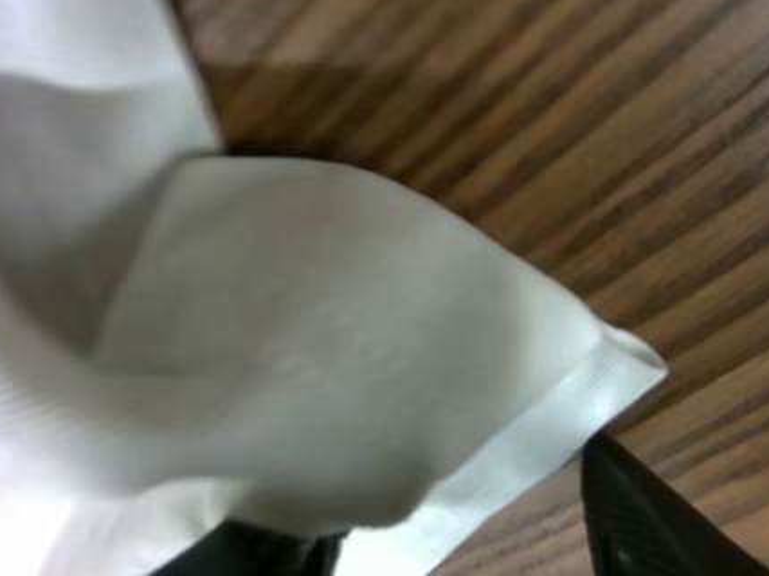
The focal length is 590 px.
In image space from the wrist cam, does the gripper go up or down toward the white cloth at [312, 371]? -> up
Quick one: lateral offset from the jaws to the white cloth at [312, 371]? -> 0.020 m to the left
